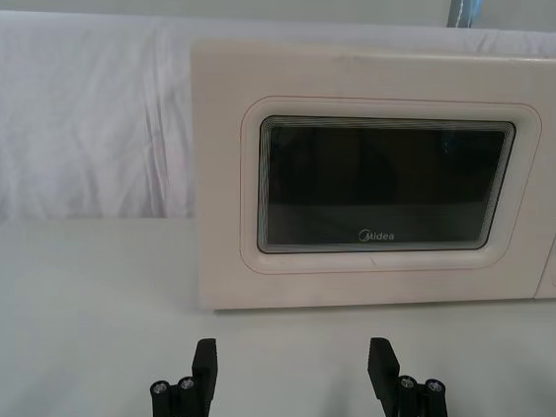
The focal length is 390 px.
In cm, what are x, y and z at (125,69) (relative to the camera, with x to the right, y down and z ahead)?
(-23.8, -21.8, 61.1)

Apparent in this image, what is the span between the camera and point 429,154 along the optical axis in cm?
34.9

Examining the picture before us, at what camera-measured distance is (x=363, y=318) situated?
1.293ft

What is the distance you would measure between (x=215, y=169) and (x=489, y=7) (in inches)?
34.92

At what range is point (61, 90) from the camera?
1.995 feet

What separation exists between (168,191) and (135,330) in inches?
13.88

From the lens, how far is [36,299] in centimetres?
41.4

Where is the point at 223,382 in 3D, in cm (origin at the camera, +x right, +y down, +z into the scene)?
(-4.4, 14.2, 31.3)

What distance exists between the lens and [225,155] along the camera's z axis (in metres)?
0.318

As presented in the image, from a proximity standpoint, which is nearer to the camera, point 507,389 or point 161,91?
point 507,389

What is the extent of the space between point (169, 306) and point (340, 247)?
0.623ft

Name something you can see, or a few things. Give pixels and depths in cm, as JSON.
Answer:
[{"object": "door", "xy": [386, 192], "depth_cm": 35.9}]

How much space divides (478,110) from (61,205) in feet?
2.108

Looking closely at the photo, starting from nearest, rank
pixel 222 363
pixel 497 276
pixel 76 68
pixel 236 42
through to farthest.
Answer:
pixel 236 42
pixel 222 363
pixel 497 276
pixel 76 68

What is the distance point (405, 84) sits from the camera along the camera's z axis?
0.317 metres

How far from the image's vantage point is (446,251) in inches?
15.36

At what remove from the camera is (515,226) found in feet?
1.256

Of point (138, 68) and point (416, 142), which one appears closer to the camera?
point (416, 142)
